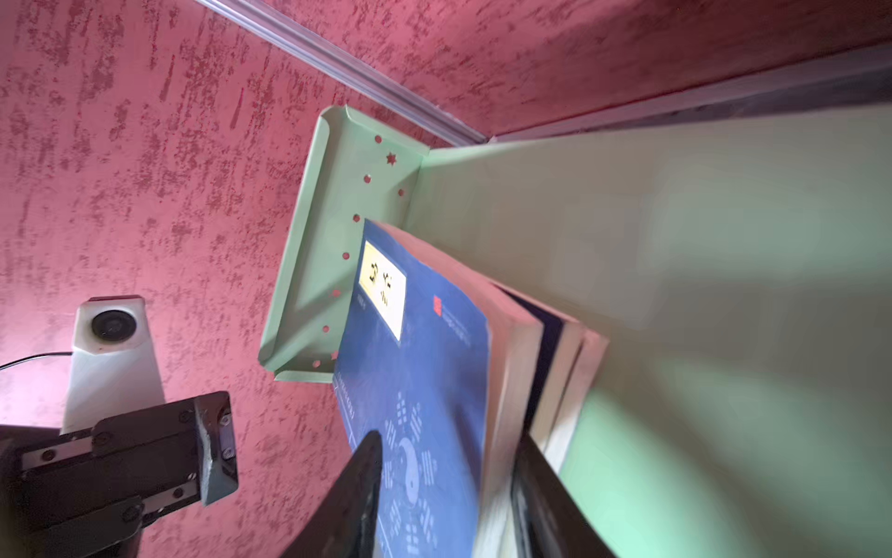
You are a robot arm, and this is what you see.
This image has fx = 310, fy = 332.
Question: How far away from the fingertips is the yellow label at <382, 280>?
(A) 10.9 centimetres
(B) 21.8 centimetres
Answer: (A) 10.9 centimetres

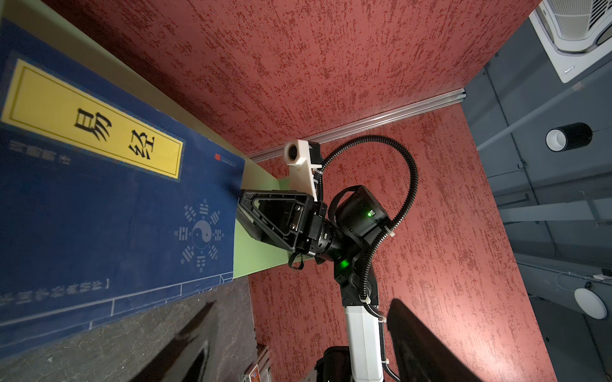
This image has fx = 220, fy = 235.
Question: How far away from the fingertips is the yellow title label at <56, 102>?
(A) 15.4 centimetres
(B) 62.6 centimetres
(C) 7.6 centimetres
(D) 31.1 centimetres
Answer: (A) 15.4 centimetres

